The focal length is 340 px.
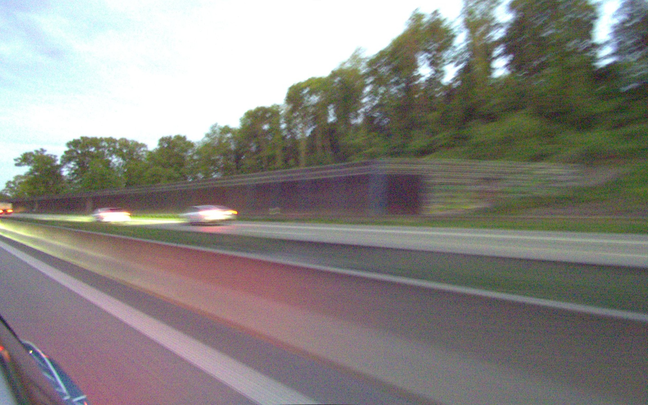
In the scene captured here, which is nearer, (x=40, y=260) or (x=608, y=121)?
(x=40, y=260)

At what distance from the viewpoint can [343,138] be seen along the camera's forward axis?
2703 inches

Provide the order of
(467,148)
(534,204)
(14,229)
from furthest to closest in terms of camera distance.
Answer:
(467,148) > (534,204) > (14,229)

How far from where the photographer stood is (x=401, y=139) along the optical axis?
187 feet

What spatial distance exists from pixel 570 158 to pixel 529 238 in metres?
24.1

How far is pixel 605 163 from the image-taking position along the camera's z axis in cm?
2996

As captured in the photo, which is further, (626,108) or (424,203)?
(626,108)

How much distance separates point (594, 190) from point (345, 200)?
63.2ft

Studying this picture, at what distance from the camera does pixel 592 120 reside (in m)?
37.3

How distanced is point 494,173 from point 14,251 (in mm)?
28801

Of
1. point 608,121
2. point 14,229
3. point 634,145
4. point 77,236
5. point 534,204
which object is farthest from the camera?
point 608,121

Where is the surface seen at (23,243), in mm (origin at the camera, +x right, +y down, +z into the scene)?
(-11922, 1638, 13601)

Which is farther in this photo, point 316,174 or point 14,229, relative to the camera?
point 316,174

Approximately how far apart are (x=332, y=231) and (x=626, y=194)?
21989 millimetres

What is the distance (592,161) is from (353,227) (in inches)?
900

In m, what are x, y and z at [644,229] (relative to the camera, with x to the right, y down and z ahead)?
(14.93, 1.27, 15.44)

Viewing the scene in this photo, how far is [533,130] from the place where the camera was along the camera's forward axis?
36.0 meters

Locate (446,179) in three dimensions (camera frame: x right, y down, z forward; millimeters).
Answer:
(9960, -1656, 26311)

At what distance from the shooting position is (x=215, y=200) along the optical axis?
4086 centimetres

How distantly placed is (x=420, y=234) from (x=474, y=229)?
4.63 metres

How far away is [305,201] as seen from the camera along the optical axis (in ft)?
102

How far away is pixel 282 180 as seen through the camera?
33280 mm

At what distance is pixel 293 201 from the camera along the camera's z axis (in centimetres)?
3207
